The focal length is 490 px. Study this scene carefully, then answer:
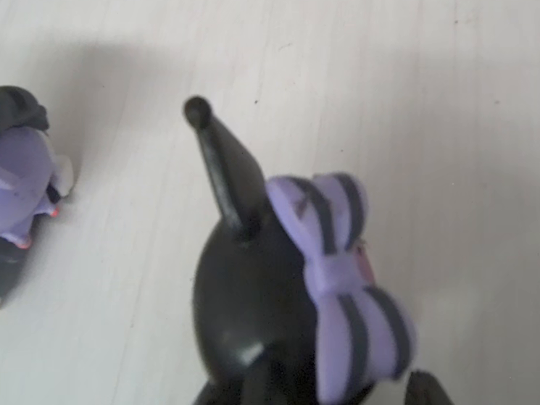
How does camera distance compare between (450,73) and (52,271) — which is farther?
(52,271)

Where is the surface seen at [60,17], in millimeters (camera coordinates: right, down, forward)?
(-75, -63, 177)

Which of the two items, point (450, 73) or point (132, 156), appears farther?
point (132, 156)

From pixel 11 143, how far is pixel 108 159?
1.20 inches

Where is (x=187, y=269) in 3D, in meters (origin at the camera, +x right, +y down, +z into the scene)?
(-0.022, 0.015, 0.139)

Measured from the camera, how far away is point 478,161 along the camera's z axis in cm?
12.1

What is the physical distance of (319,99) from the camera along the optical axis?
0.455 ft

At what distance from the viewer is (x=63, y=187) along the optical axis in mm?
153

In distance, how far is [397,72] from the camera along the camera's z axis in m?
0.134

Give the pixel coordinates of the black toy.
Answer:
(261, 302)

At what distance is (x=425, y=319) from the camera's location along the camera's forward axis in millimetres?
118

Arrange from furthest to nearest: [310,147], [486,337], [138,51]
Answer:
[138,51]
[310,147]
[486,337]

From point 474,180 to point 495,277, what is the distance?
0.073 feet

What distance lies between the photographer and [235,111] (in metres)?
0.146

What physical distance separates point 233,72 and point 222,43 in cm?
1.1

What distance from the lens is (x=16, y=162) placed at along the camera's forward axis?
0.428 feet

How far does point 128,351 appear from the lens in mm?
140

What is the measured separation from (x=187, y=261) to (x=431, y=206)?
67 millimetres
